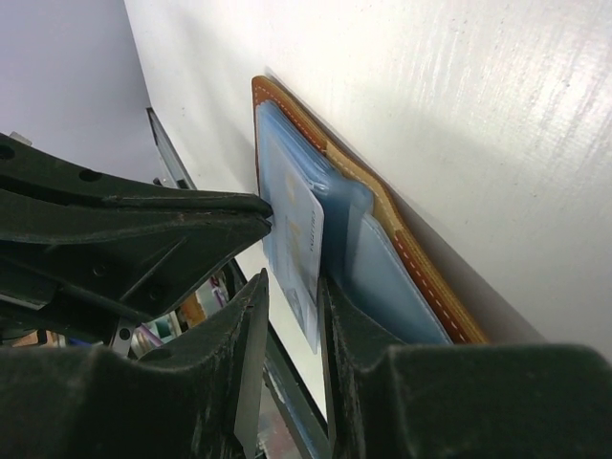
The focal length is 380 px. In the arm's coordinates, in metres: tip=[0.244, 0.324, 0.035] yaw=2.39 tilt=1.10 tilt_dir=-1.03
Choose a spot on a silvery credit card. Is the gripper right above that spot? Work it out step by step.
Silvery credit card: at (292, 248)
Where the gripper would land: (307, 275)
Offset right in the image ≈ -0.015 m
Offset up in the image ≈ 0.004 m
Image right, in the arm's axes = (cos(yaw), sin(yaw)) = (cos(2.39), sin(2.39)) = (-0.731, 0.683)
Image up, in the arm's axes = (-sin(yaw), cos(yaw)) = (-0.683, -0.731)
Move = offset right × image right + offset up × image up = -0.015 × (-0.731, 0.683) + 0.004 × (-0.683, -0.731) = (0.008, -0.013) m
New position = tip + move = (0.244, 0.324) + (0.008, -0.013) = (0.252, 0.311) m
Length of the move = √(0.008² + (-0.013)²) = 0.015 m
Lined up (within 0.02 m)? 0.015 < 0.02, so yes
